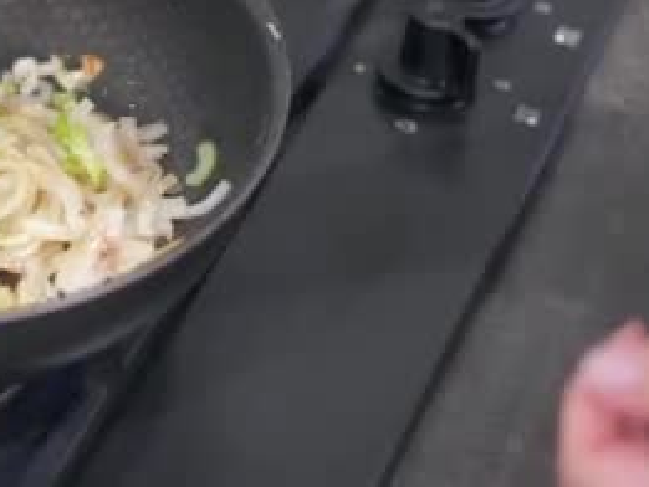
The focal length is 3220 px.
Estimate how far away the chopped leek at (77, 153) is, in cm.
114.1
